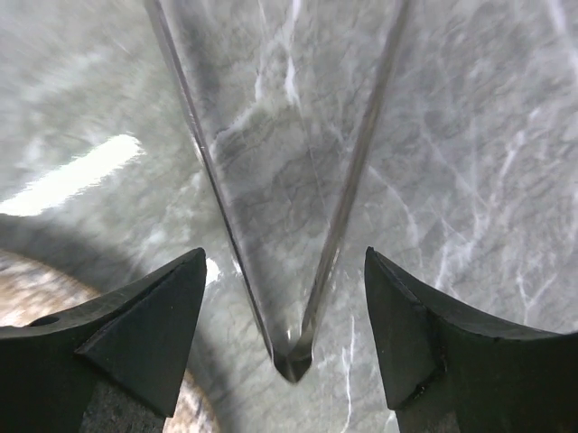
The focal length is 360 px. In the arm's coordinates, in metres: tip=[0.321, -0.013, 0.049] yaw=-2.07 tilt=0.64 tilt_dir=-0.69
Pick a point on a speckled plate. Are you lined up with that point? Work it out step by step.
Speckled plate: at (34, 290)
Going straight down, the gripper lands at: (276, 230)
Error right in the picture ≈ -0.114 m
Error up in the picture ≈ -0.019 m
Picture right, in the arm's axes = (cos(yaw), sin(yaw)) = (cos(-2.07), sin(-2.07)) = (-0.479, -0.878)
Picture up, in the arm's axes = (-sin(yaw), cos(yaw)) = (0.878, -0.479)
Move = error right × picture right + error up × picture up = -0.114 × (-0.479, -0.878) + (-0.019) × (0.878, -0.479) = (0.038, 0.109) m
Goal = tip + move = (0.321, -0.013) + (0.038, 0.109) = (0.359, 0.096) m
Distance to move = √(0.038² + 0.109²) = 0.115 m
Lined up (within 0.02 m)? 0.115 ≥ 0.02, so no
